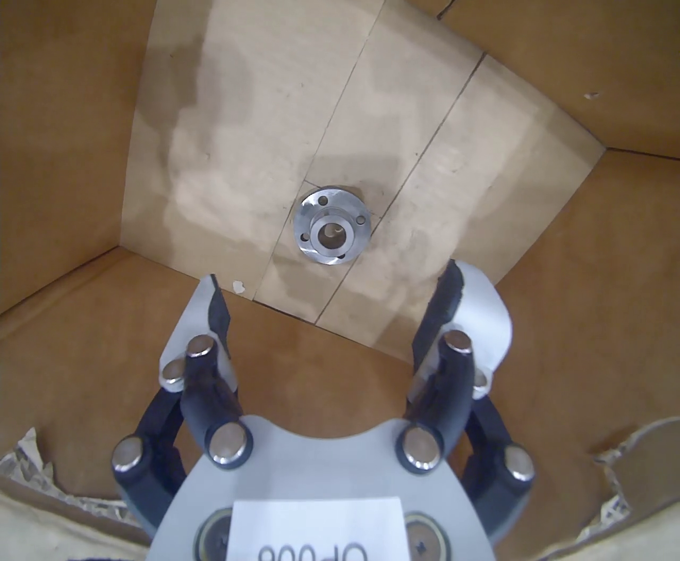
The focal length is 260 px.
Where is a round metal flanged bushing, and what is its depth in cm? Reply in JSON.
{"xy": [331, 222], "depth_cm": 16.4}
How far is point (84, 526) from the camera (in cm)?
8.3
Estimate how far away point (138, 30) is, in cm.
12.7
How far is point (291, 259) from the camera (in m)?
0.20
